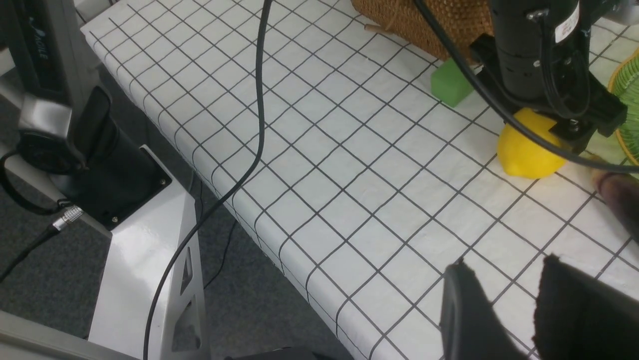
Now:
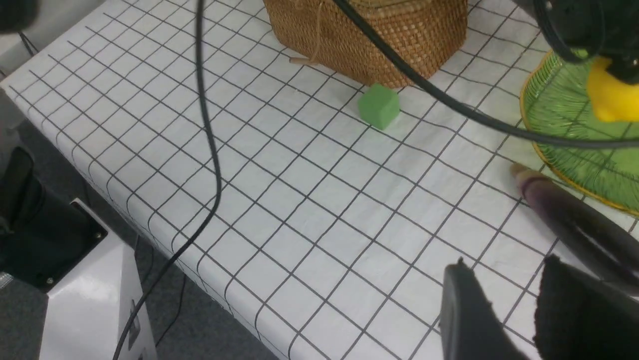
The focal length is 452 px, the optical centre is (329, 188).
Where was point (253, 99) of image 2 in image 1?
[323, 64]
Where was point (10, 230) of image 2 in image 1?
[87, 167]
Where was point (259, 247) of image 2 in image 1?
[317, 211]
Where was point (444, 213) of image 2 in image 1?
[510, 199]
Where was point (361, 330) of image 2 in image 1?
[412, 304]
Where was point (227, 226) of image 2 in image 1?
[287, 187]
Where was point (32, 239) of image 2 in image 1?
[105, 177]
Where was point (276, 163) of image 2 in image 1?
[340, 130]
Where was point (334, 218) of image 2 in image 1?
[394, 191]
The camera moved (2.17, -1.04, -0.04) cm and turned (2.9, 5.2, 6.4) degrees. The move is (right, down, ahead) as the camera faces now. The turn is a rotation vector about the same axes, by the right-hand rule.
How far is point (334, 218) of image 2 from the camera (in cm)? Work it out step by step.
Match in image 1: (394, 191)
Lens distortion: small
Without the rotation = (394, 191) rotated by (-2.9, -5.2, -6.4) degrees = (354, 209)
Disparity in x = 354 - 334 = 20 px
Pixels from centre = 354 - 329 = 25 px
Depth = (focal length * move right - pixels from centre * move ahead) / disparity = (452 * 2.17 - 25 * (-0.04)) / 20 = (980.84 - (-1)) / 20 = 981.84 / 20 = 49.1 cm
